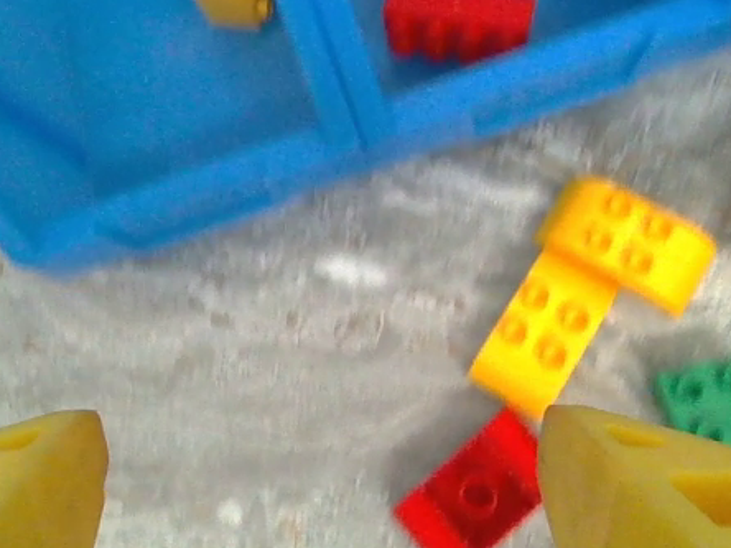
Q: Taking min over x of the image's centre point and the yellow brick at 624,237, which would be picked, the object or the centre?
A: The centre
Q: Is the orange-yellow brick at 526,361 the wrong answer to 'which is more to the left in this image, the orange-yellow brick at 526,361 or the green brick at 708,399?'
A: No
Q: An instruction says 'move ___ from the green brick at 708,399 to reach the orange-yellow brick at 526,361' in the camera's view. Which word would make it wrong, left or right?
A: Right
Q: For a person standing where the camera is and facing the same way, which hand, left or right, is nearer to the yellow brick at 624,237?
A: Right
Q: If a printer prints this photo starting from its top edge, which of the green brick at 708,399 or the yellow brick at 624,237 gets printed first?
A: The yellow brick
